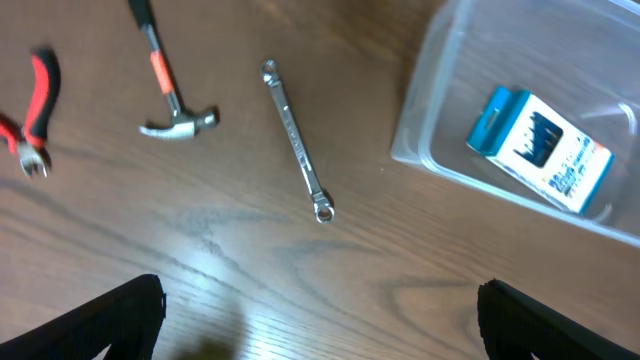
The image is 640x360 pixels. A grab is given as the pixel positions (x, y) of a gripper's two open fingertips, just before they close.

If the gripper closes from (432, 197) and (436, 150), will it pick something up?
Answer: Yes

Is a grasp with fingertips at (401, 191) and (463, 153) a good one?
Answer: Yes

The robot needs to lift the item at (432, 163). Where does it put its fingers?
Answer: [[416, 187], [457, 161]]

